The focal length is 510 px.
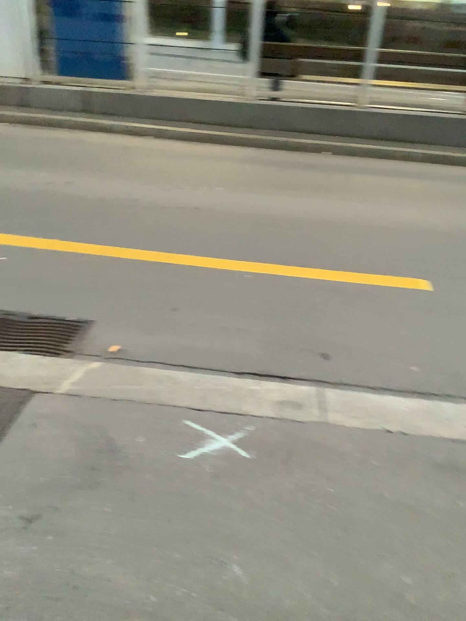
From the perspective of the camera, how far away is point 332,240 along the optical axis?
3953mm

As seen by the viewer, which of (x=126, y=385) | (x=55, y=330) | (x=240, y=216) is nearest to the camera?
(x=126, y=385)

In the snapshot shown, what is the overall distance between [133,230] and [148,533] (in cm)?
265

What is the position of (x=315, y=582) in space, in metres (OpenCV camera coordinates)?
(0.23, 0.78, 1.44)

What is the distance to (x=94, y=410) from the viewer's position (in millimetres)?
2014

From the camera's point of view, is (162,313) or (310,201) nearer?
(162,313)

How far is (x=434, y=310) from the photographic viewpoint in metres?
3.10

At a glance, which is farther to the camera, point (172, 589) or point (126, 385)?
point (126, 385)

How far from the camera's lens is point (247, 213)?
4.31 metres

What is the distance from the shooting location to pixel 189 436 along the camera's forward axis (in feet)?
6.30

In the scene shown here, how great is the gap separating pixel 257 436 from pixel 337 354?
86 cm

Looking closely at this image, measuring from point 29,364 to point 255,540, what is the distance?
4.20 ft

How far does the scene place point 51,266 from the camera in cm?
329

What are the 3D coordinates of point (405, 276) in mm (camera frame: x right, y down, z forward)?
(1164, -183, 3455)

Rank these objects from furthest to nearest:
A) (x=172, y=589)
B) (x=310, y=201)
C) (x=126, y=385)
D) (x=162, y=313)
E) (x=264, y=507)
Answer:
(x=310, y=201)
(x=162, y=313)
(x=126, y=385)
(x=264, y=507)
(x=172, y=589)

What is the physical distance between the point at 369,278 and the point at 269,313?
0.85 metres

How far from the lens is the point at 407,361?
2.63m

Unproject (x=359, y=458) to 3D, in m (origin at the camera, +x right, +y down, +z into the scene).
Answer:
(0.47, 0.57, 1.89)

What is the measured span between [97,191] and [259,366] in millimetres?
2732

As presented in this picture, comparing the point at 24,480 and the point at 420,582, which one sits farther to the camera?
the point at 24,480

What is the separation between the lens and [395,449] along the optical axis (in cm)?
195

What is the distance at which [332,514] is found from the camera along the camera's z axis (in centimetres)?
165

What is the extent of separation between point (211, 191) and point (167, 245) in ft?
4.21
